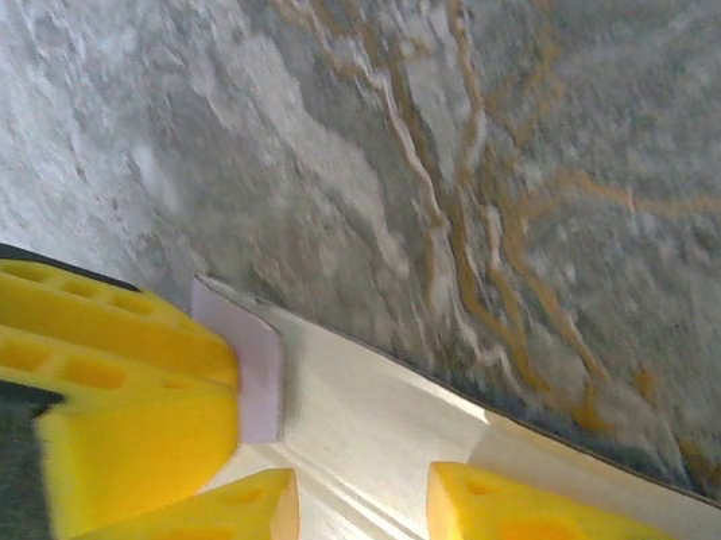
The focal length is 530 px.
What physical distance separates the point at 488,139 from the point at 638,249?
0.094 ft

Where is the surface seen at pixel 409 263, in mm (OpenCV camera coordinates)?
(9, -1, 99)

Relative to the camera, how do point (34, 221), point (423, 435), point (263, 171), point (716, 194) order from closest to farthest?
1. point (716, 194)
2. point (423, 435)
3. point (263, 171)
4. point (34, 221)

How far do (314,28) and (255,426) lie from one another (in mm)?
95

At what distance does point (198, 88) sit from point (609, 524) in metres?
0.135

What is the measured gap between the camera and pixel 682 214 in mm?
67

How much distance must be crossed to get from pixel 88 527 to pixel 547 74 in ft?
0.322

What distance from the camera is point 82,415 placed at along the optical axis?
78 millimetres

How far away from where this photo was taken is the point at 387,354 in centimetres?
10.5

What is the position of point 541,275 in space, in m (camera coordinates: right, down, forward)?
(0.028, 0.001, 0.081)

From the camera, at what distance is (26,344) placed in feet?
0.299

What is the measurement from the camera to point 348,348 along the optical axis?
11.2cm

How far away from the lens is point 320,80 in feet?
0.362

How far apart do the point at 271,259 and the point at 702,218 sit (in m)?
0.090

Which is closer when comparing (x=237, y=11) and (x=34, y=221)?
(x=237, y=11)

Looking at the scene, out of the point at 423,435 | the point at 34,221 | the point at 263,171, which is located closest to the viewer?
the point at 423,435

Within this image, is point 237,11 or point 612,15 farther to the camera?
point 237,11

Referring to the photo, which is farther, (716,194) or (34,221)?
(34,221)

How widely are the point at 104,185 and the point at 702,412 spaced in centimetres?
19.4

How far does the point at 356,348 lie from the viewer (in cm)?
11.1

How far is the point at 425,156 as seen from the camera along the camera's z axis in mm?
94

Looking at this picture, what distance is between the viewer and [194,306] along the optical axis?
0.155 m

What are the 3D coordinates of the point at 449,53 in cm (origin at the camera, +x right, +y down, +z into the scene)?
(1.5, -3.6, 8.8)
